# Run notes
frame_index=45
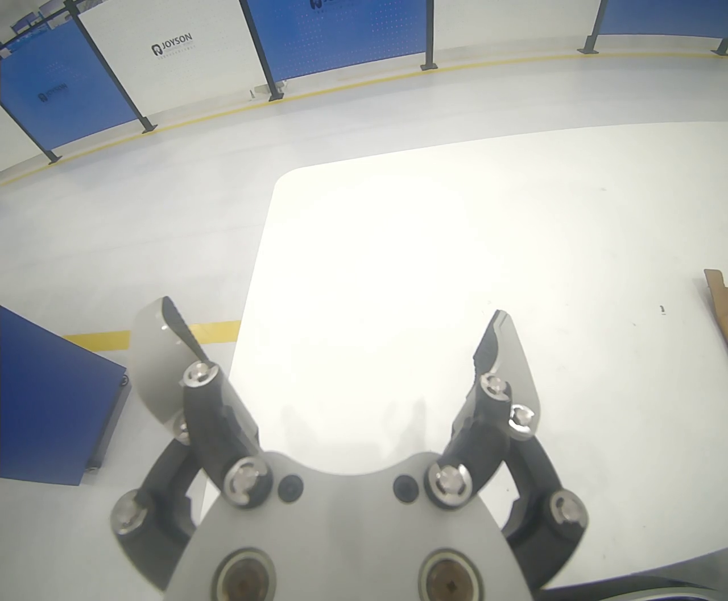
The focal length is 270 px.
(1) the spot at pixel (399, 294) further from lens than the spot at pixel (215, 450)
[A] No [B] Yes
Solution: B
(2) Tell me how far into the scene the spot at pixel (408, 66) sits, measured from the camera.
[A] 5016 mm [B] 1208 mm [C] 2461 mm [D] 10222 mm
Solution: C
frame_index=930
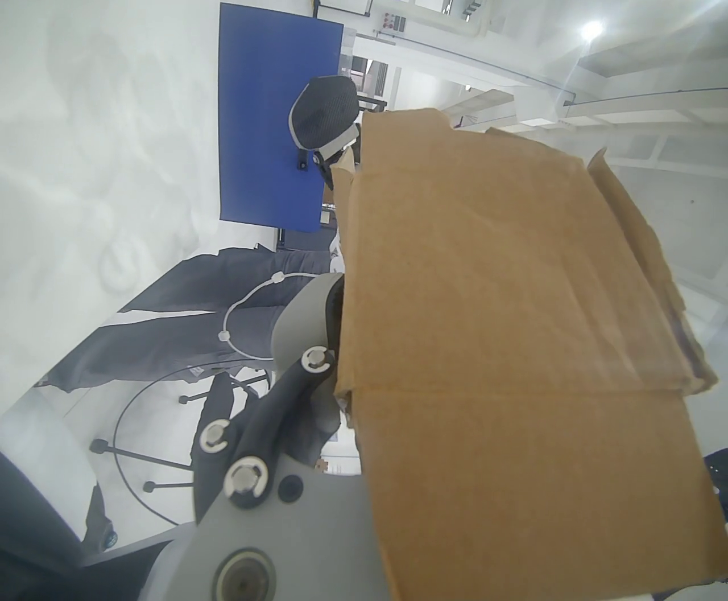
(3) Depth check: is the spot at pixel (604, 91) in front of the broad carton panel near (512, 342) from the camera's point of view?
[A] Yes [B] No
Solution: B
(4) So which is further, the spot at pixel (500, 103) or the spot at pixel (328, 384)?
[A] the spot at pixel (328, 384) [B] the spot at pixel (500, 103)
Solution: B
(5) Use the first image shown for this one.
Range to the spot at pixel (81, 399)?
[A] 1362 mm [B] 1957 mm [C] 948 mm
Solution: C
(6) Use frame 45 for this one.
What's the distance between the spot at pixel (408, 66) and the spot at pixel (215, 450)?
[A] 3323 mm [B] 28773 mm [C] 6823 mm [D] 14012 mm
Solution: A
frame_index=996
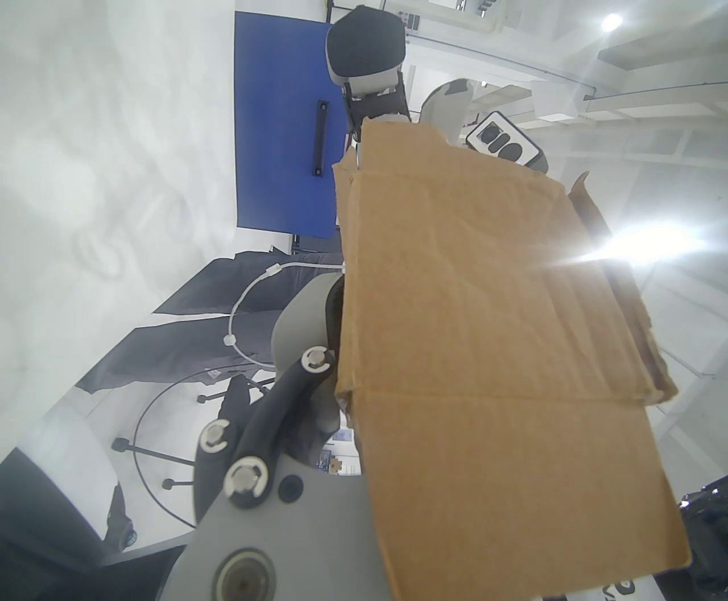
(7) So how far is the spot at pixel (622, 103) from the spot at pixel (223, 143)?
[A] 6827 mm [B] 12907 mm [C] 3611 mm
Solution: A
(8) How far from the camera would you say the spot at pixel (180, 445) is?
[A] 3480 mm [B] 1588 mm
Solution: B
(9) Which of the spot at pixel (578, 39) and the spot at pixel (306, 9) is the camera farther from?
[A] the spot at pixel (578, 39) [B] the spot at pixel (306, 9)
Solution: A
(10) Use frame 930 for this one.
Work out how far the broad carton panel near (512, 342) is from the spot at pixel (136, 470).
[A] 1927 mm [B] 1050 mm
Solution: A
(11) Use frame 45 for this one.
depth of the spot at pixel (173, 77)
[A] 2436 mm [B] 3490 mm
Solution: A
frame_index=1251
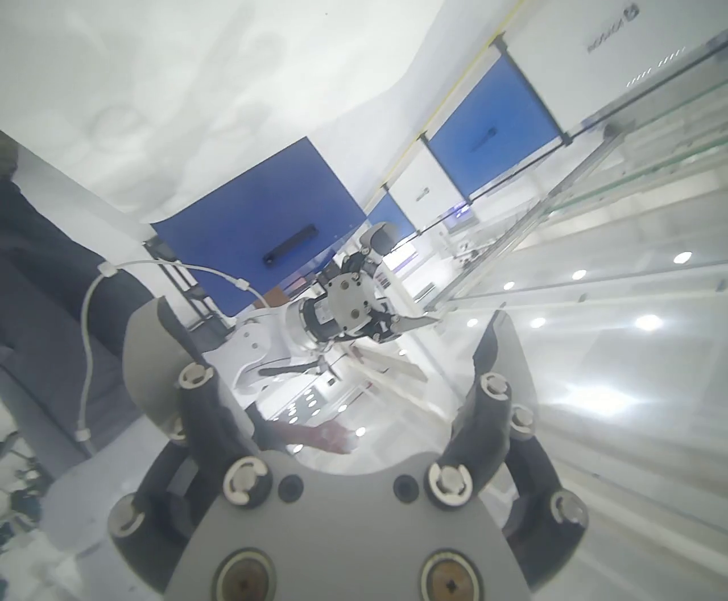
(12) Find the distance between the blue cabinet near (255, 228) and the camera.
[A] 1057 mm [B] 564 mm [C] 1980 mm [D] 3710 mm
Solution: B
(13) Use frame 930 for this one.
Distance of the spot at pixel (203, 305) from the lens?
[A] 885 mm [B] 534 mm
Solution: A
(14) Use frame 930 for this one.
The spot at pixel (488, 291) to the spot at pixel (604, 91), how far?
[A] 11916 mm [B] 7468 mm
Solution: B
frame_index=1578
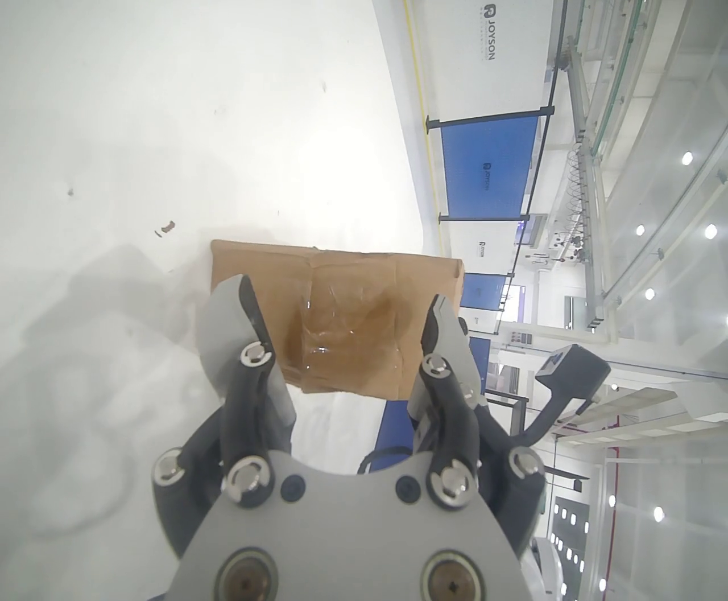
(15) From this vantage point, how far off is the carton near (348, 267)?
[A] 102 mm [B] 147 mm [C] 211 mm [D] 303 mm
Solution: B
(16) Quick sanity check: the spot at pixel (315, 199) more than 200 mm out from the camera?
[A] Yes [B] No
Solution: A
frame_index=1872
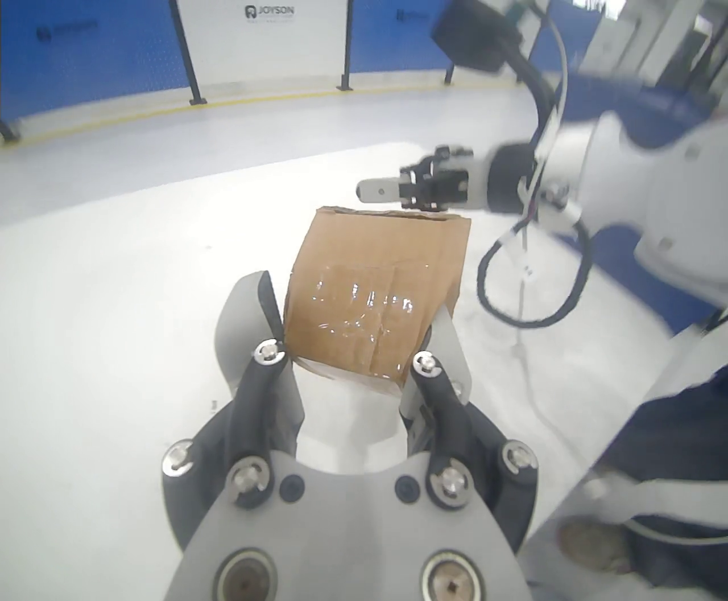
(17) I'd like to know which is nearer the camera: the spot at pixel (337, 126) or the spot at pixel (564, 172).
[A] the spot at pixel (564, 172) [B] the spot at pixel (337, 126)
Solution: A
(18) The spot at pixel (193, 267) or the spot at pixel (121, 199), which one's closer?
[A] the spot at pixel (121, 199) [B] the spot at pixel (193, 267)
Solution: B
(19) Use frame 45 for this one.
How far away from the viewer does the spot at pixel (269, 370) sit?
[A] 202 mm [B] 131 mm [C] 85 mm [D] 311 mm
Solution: D
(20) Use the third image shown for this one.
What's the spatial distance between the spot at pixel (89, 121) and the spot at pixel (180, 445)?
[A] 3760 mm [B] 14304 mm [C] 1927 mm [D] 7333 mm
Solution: C
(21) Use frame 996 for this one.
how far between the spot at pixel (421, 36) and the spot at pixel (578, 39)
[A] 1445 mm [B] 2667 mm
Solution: B
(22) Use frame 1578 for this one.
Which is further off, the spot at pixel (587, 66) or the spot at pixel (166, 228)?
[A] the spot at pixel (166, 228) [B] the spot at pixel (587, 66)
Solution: B
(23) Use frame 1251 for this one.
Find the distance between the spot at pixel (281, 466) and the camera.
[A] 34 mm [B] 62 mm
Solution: B
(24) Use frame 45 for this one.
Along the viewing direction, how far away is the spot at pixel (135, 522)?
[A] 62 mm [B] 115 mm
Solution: A
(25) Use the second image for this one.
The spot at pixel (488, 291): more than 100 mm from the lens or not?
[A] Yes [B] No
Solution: B
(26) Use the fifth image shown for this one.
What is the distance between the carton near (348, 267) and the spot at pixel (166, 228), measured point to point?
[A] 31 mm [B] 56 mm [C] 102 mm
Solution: C
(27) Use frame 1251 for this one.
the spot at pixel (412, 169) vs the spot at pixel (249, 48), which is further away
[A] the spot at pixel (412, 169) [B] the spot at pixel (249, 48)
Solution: A
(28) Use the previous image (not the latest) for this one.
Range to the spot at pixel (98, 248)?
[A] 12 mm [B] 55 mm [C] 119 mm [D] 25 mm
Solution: C
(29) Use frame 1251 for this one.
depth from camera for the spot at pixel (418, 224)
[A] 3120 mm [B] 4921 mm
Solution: B
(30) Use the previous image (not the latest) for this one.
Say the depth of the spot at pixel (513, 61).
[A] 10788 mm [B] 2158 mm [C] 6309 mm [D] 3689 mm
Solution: B
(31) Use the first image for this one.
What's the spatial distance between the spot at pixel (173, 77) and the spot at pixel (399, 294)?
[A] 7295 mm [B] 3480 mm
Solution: B
